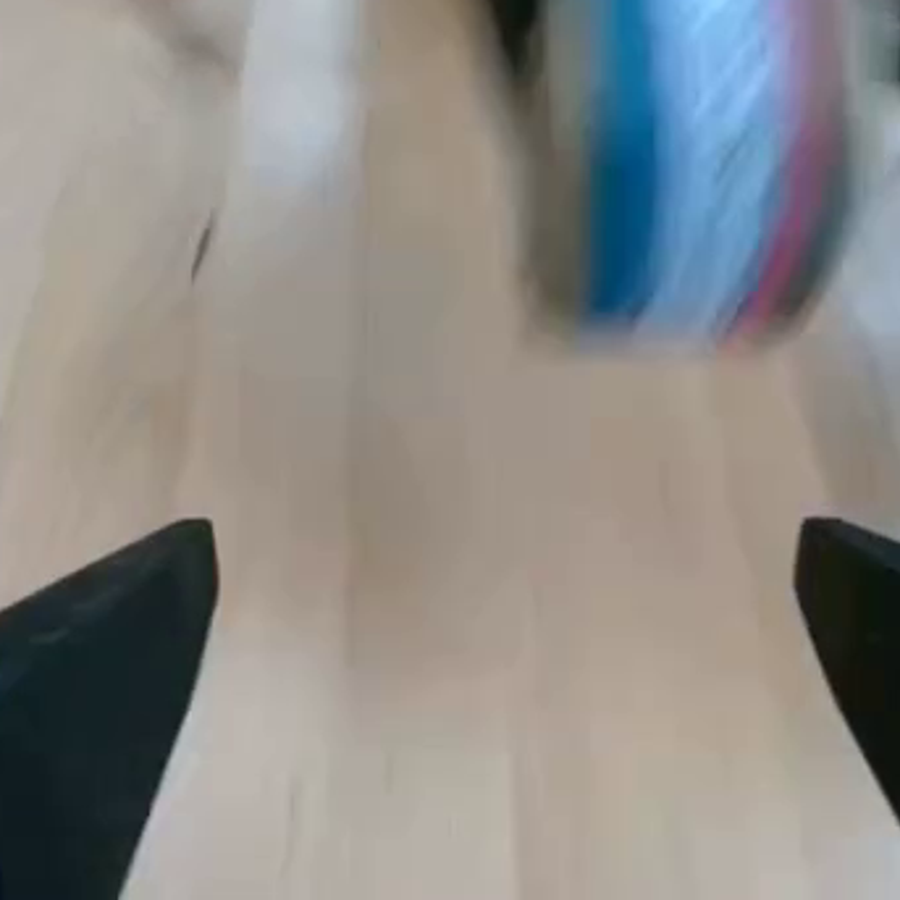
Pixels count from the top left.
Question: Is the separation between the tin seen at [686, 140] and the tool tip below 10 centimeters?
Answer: Yes.

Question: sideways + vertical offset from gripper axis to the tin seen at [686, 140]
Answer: Right by 2.8 centimeters, up by 5.1 centimeters.

